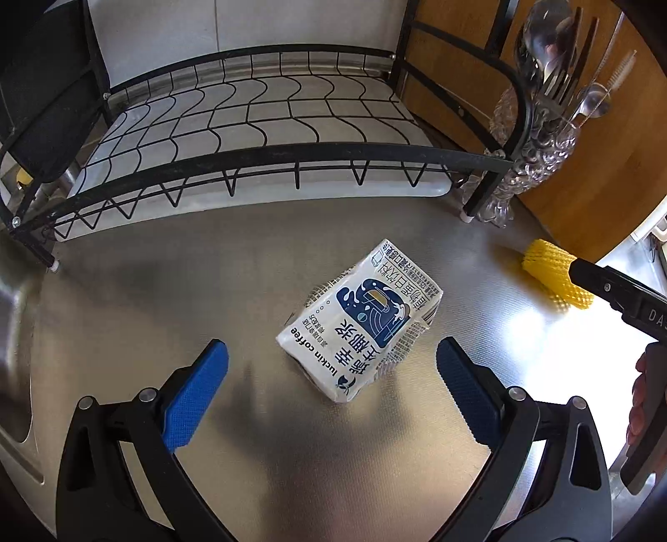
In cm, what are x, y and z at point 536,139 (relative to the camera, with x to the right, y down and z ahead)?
(14.9, -9.5, 12.6)

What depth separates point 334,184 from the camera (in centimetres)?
16.2

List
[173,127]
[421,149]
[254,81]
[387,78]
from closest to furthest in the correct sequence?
1. [421,149]
2. [173,127]
3. [254,81]
4. [387,78]

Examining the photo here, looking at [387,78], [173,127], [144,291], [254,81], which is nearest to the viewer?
[144,291]

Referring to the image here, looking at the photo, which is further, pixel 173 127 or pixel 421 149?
pixel 173 127

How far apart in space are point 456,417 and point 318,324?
0.357 ft

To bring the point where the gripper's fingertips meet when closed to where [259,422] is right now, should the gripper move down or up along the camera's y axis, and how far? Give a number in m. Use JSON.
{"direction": "down", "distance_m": 0.051}

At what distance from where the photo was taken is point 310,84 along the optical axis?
23.2cm

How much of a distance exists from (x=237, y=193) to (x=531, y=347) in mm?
250

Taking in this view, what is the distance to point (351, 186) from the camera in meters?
0.166

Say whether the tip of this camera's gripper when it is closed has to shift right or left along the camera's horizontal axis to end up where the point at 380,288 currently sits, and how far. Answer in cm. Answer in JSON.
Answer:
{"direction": "right", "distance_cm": 2.6}

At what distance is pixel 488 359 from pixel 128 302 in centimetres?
26.2

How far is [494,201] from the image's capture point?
199mm

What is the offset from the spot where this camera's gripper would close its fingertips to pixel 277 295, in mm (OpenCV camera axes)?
(-35, -18, 28)

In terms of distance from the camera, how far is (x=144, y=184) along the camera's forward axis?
0.324ft

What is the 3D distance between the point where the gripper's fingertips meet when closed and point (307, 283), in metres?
0.046

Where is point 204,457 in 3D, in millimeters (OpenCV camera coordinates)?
(-75, 109, 104)

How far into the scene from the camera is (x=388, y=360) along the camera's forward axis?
0.126 meters

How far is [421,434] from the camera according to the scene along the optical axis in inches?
4.90

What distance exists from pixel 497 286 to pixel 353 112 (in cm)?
19.8

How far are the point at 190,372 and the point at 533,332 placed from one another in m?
0.238

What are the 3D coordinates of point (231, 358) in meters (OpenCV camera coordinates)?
(-0.060, 0.053, 0.136)

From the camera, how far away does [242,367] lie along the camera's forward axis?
0.135 metres

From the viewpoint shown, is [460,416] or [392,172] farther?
[392,172]

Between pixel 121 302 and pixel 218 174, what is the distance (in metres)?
0.118

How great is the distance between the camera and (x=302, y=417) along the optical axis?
0.125m

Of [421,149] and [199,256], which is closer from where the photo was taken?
[421,149]
